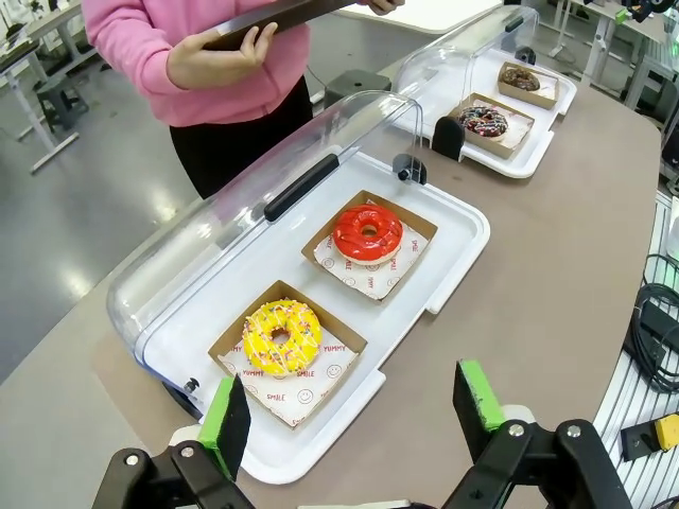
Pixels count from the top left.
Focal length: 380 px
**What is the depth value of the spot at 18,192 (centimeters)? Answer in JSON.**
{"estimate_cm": 201.7}

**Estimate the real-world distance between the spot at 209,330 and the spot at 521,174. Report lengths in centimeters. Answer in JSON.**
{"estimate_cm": 53.0}

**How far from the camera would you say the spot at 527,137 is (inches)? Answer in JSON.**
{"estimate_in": 26.0}

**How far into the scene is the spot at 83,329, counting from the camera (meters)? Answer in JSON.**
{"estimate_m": 1.458}

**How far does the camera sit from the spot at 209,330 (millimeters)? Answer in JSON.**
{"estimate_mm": 474}

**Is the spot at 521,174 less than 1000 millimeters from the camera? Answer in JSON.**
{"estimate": true}

